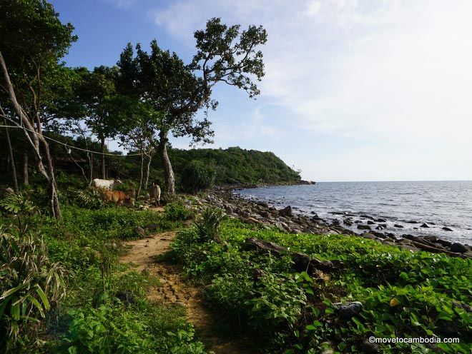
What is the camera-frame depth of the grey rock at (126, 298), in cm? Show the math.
Edge pixels: (115, 295), (135, 299)
Real span across the line of sight ≈ 34.4 cm
Span in the image = √((135 - 115)² + (299 - 295)²) = 20 px
Focal length ≈ 250 px
Depth = focal length × real span / span in the image = 250 × 34.4 / 20 = 430.0 cm
